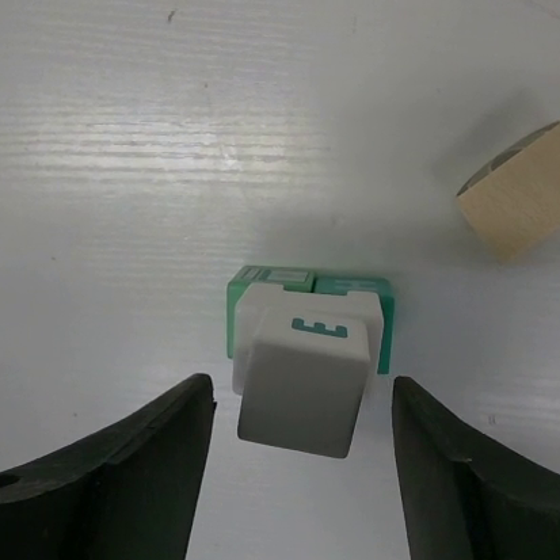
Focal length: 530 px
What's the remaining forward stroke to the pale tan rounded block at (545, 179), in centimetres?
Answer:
~7.2 centimetres
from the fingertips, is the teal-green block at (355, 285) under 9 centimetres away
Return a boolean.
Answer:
true
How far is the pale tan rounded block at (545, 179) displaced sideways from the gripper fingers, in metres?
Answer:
0.082 metres right
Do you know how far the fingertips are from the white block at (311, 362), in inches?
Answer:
~0.8 inches
